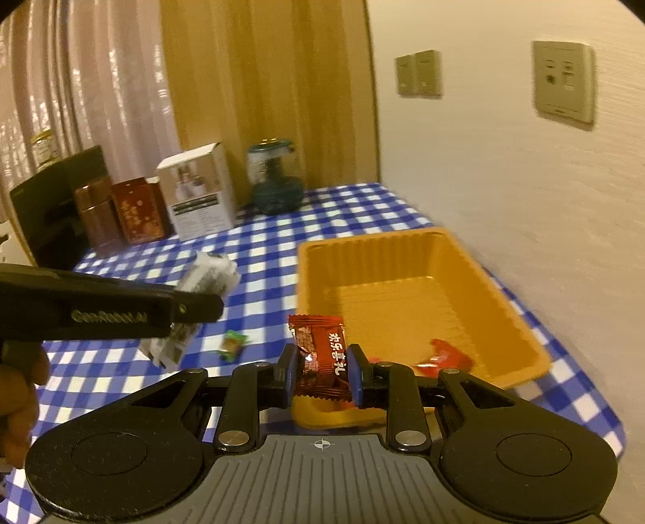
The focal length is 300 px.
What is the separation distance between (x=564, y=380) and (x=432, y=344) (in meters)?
0.166

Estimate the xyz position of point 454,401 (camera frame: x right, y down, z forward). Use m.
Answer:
(0.036, 0.033, 0.071)

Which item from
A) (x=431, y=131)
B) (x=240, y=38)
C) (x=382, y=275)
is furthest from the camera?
(x=240, y=38)

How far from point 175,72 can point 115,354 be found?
630 mm

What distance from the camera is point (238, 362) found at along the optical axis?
12.92 inches

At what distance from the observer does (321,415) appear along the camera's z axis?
19.7 cm

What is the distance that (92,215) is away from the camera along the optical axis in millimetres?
561

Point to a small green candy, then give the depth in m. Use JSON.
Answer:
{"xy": [233, 344], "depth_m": 0.338}

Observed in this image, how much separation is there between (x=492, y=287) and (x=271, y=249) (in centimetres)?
38.4

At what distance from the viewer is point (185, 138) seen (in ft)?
2.065

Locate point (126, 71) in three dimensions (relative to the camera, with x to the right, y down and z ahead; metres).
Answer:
(-1.008, -1.072, 1.038)

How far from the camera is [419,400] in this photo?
7.2cm

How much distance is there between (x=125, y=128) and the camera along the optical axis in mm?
1203

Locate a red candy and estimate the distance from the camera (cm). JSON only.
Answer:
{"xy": [323, 355], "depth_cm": 14.1}

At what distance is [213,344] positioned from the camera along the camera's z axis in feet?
1.175

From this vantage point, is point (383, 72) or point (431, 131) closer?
point (431, 131)

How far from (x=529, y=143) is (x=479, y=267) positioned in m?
0.167

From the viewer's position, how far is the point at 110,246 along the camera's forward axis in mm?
613

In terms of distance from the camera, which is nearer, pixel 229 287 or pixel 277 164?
pixel 229 287
